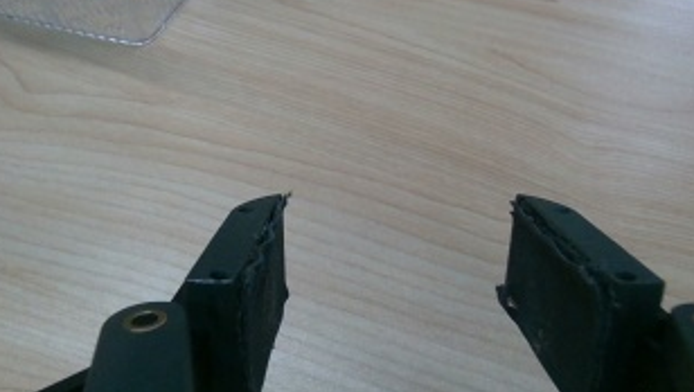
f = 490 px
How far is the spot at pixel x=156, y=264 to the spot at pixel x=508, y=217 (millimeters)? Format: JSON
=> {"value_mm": 126}
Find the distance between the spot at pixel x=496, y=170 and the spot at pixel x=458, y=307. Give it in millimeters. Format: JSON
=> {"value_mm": 62}
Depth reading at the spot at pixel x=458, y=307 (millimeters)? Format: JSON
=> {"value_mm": 159}
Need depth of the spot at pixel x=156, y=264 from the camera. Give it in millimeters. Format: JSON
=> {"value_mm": 167}
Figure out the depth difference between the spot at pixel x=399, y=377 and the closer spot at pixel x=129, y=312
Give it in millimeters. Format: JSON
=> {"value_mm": 75}
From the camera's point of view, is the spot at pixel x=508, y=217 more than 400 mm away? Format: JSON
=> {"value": false}
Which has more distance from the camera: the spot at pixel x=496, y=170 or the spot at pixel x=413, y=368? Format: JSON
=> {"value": "spot at pixel x=496, y=170"}
